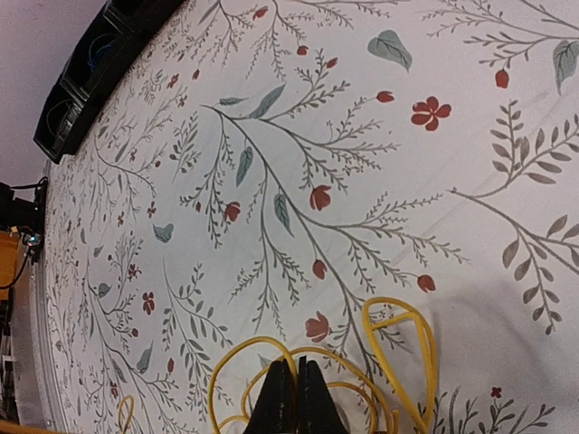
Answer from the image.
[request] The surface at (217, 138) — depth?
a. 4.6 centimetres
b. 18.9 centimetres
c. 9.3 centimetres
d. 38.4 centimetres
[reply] b. 18.9 centimetres
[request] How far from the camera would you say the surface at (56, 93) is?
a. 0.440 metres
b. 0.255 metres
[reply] a. 0.440 metres
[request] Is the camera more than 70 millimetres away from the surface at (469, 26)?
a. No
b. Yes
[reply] b. Yes
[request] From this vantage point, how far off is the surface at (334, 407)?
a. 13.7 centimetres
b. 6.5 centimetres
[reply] b. 6.5 centimetres
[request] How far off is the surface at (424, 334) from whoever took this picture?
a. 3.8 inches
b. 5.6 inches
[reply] a. 3.8 inches
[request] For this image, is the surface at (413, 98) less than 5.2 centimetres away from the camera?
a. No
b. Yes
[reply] a. No
